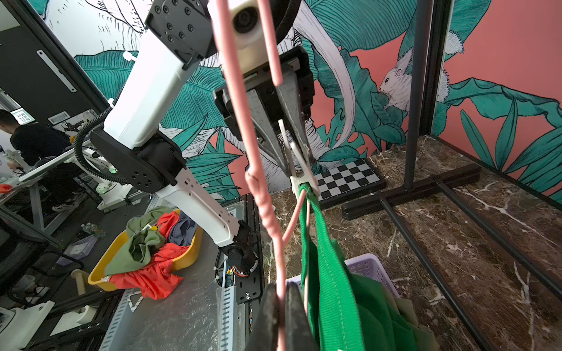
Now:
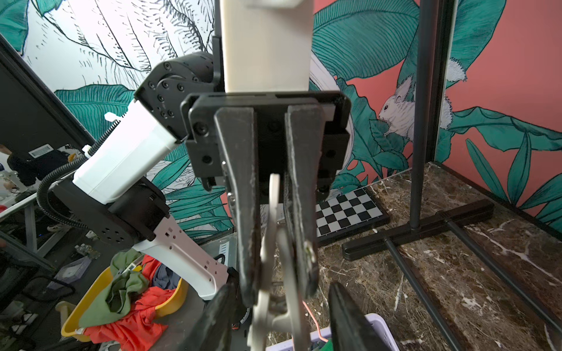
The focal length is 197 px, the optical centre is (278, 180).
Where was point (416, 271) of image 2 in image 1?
[408, 225]
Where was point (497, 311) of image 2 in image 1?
[475, 253]
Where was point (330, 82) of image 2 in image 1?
[335, 52]
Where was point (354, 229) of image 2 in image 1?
[353, 193]
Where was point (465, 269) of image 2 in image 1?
[451, 223]
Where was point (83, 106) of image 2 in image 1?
[101, 72]
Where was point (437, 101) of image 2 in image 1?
[435, 74]
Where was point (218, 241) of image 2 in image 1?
[226, 208]
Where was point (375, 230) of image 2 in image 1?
[372, 193]
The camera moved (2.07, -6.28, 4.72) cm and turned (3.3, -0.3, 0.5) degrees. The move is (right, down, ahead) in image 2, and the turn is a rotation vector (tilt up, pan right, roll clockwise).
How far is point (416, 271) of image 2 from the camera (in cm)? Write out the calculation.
In image 1: (408, 225)
Lens distortion: small, but non-square pixels can throw off triangulation
Estimated depth ≈ 47.3 cm
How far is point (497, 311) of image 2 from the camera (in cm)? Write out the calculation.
In image 1: (475, 253)
Lens distortion: small, but non-square pixels can throw off triangulation
Estimated depth ≈ 37.5 cm
